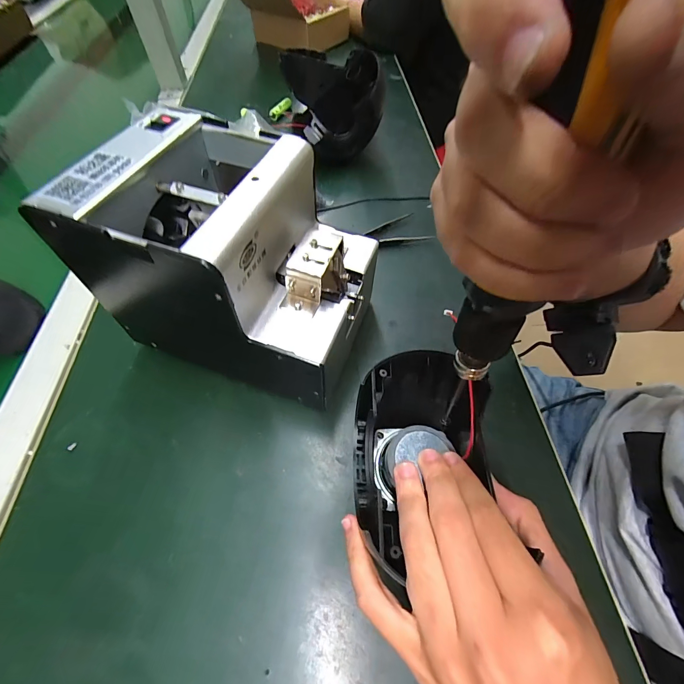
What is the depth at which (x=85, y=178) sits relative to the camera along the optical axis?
19.5 cm

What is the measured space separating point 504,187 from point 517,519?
7.03 inches

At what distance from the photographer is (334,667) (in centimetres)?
19.2

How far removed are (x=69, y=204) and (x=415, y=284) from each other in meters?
0.279

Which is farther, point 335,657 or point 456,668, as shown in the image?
point 335,657

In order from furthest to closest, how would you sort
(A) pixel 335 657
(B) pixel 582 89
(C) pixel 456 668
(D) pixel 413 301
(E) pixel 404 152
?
(E) pixel 404 152 → (D) pixel 413 301 → (A) pixel 335 657 → (C) pixel 456 668 → (B) pixel 582 89

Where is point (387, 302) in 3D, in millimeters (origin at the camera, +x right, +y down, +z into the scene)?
(44, -39, 333)

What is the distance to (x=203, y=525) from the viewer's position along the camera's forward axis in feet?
0.759

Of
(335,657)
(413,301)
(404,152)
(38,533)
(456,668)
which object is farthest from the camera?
(404,152)

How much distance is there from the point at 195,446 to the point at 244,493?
0.175 feet

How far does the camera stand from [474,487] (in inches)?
6.81

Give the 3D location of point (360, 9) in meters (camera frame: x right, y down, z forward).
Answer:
(0.039, -0.684, 0.695)

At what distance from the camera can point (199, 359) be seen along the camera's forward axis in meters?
0.283

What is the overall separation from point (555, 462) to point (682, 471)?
0.091 meters

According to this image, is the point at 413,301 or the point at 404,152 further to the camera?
the point at 404,152

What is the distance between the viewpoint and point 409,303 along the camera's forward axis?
0.335m

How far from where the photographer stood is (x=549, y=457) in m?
0.256

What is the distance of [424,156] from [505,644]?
514 millimetres

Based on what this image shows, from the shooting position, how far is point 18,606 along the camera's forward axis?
0.683 ft

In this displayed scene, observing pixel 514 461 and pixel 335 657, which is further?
pixel 514 461

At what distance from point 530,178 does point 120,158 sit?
0.229 metres

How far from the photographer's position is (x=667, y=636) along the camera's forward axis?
26.4 cm

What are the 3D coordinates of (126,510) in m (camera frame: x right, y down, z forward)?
(-0.149, 0.117, 0.234)
